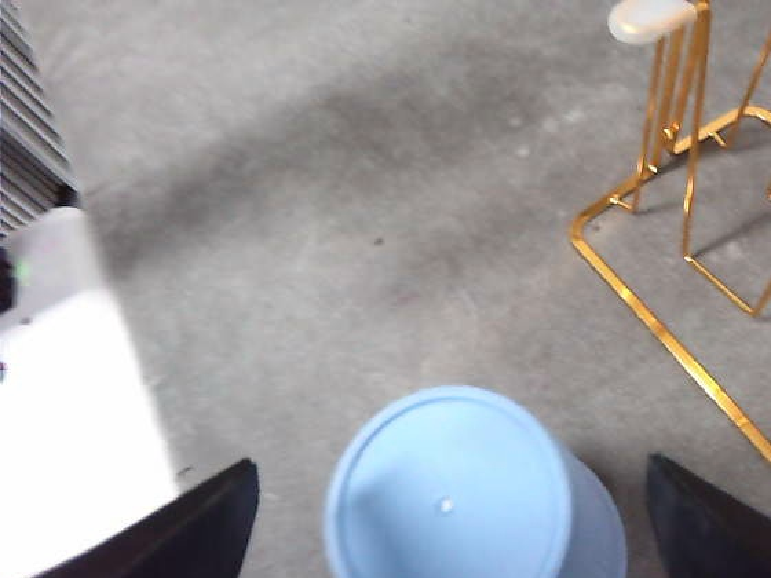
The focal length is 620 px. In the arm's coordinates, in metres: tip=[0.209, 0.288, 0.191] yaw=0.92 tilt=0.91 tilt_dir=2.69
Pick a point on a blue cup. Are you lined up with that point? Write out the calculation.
Blue cup: pixel (475, 547)
Spot straight below the gripper: (477, 503)
Error right in the image ≈ -0.002 m
Error up in the image ≈ -0.009 m
Image right, in the arm's axes = (cos(yaw), sin(yaw)) = (cos(0.92), sin(0.92)) = (0.606, 0.796)
Image up, in the arm's axes = (-sin(yaw), cos(yaw)) = (-0.796, 0.606)
Move = error right × image right + error up × image up = -0.002 × (0.606, 0.796) + (-0.009) × (-0.796, 0.606) = (0.006, -0.007) m
Target = tip + move = (0.209, 0.288) + (0.006, -0.007) = (0.215, 0.281) m
Distance to move = √(0.006² + (-0.007)²) = 0.009 m
Lined up (within 0.02 m)? 0.009 < 0.02, so yes
